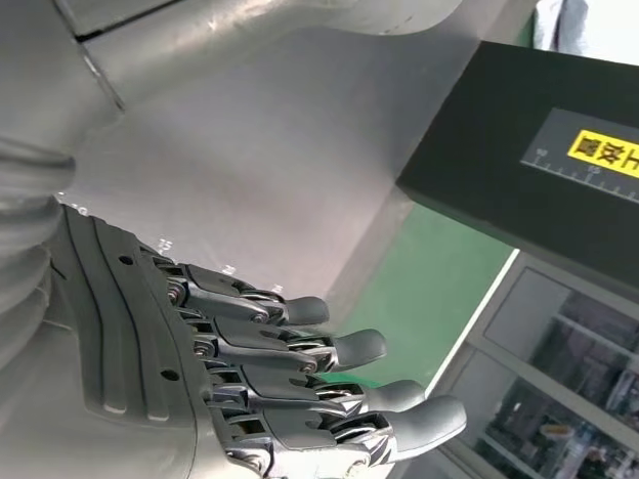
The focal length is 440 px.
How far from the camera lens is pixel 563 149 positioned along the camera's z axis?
27.5 centimetres

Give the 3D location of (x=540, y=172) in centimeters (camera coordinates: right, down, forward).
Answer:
(14.6, -4.4, 27.9)

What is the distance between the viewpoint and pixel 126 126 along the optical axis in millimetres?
215

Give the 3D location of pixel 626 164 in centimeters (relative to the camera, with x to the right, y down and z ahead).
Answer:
(18.5, -4.6, 24.8)

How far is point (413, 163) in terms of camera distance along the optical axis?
1.143ft

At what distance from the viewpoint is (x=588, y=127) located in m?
0.269

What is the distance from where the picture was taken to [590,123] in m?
0.269

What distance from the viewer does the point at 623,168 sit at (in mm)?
249

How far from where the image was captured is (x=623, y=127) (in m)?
0.256

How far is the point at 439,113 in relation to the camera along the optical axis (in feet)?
1.134

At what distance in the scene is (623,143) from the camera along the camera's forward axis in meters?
0.253
